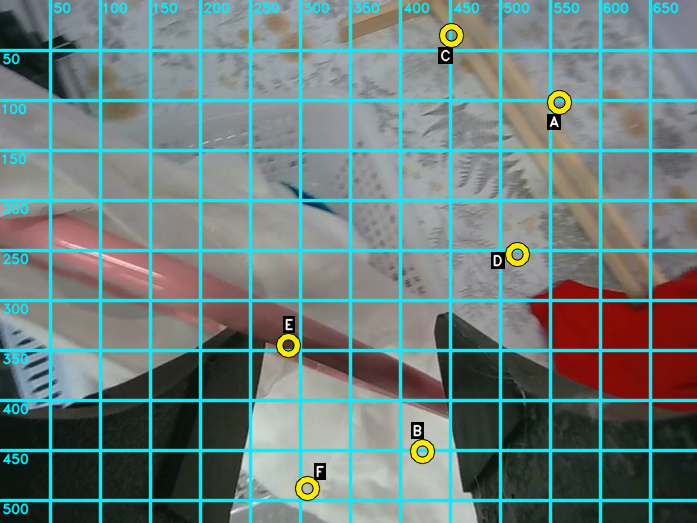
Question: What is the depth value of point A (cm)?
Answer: 52.9

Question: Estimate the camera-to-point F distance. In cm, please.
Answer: 27.7

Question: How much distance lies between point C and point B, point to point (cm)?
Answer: 47.9

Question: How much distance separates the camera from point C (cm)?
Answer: 52.3

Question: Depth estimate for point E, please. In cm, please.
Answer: 12.9

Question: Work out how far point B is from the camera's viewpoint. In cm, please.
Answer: 29.7

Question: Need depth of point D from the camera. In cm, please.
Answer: 46.2

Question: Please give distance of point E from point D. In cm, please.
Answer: 39.0

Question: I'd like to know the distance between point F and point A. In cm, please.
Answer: 51.8

